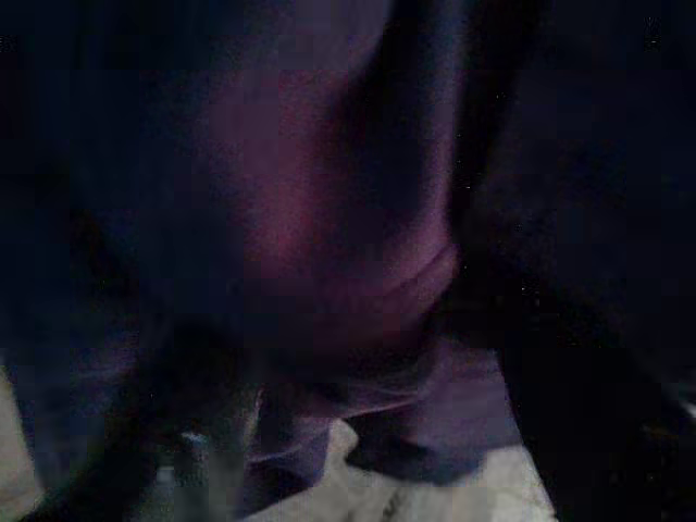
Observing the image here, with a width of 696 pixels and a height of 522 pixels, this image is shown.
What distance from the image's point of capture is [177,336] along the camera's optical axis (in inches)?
2.69

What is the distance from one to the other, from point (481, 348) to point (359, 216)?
0.039m

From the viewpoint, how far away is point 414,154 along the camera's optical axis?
0.059 metres

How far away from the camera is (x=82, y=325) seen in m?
0.088

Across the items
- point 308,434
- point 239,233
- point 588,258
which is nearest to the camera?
point 239,233

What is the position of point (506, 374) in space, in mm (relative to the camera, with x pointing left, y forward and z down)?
(-27, 76, 20)

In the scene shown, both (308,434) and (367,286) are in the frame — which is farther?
(308,434)

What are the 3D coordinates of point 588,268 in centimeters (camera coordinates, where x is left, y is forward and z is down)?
(-4.2, 7.7, 0.2)

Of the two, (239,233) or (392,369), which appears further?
(392,369)

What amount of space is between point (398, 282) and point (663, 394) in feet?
0.124

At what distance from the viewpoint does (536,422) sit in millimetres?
68

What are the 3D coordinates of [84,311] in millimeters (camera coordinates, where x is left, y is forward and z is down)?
(51, 86, 11)

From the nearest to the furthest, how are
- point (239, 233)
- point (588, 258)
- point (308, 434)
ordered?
1. point (239, 233)
2. point (588, 258)
3. point (308, 434)

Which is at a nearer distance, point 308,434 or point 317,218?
point 317,218

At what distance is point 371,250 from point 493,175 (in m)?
0.023

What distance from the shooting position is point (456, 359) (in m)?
0.086

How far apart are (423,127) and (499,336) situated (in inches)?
1.59

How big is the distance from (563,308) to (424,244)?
0.098 feet

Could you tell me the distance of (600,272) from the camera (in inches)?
2.98

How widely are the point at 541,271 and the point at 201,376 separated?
0.059 m

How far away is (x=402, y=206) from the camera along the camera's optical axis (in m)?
0.062

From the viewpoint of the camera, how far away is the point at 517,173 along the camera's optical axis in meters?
0.067

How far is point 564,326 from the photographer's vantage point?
0.073 m
